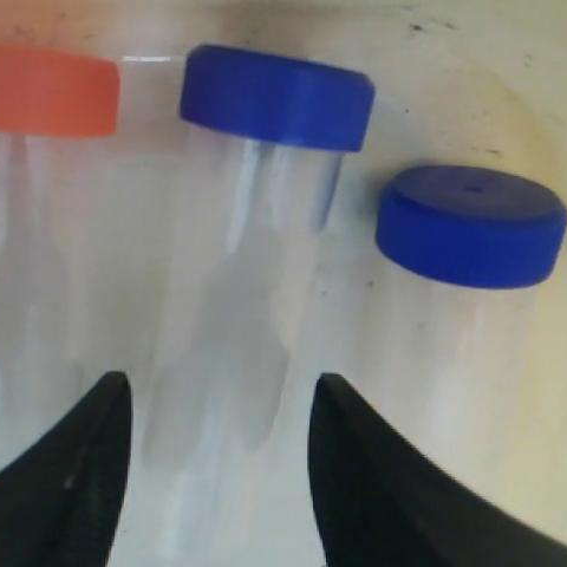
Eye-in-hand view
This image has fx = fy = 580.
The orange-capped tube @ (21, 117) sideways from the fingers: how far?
35 millimeters left
